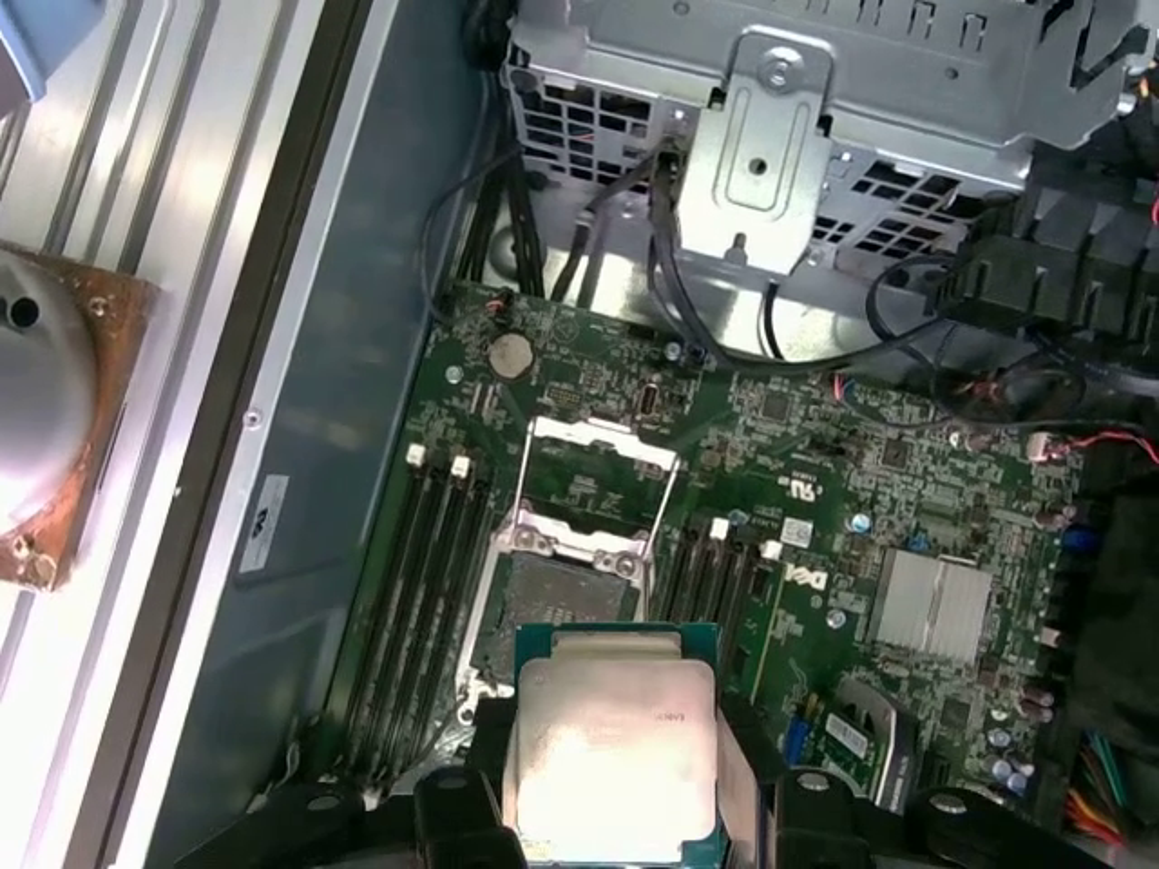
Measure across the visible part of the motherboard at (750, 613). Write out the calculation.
True size ≈ 30.3 cm
Edge pixels: (379, 519), (1038, 686)
Apparent size = sqrt((1038 - 379)^2 + (686 - 519)^2) = 680 px
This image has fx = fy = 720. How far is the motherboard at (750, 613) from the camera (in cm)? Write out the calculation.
Distance = focal length * true size / apparent size = 720 * 30.3 / 680 = 32.1 cm
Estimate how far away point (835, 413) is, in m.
0.328
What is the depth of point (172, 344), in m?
0.354
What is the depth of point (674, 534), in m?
0.323
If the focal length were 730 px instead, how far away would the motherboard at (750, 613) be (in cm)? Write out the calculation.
Distance = focal length * true size / apparent size = 730 * 30.3 / 680 = 32.5 cm
